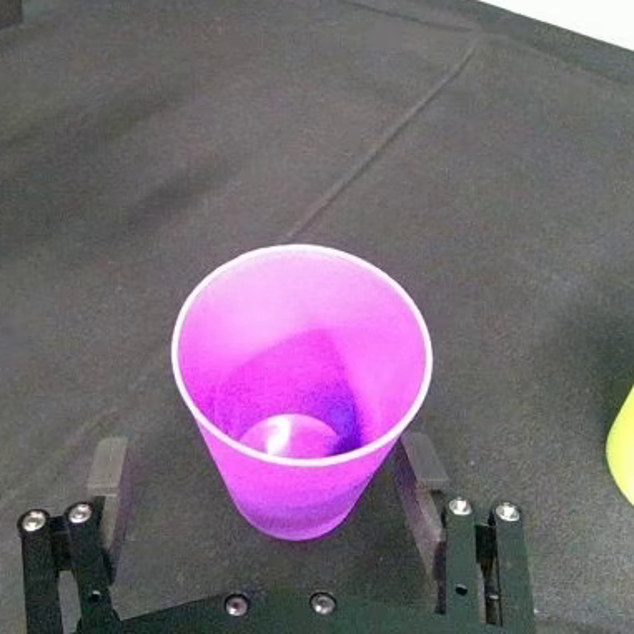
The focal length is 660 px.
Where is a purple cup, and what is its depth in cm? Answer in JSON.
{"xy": [302, 351], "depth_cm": 21.1}
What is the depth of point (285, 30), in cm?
41.1
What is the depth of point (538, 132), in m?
0.335
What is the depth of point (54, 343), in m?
0.266
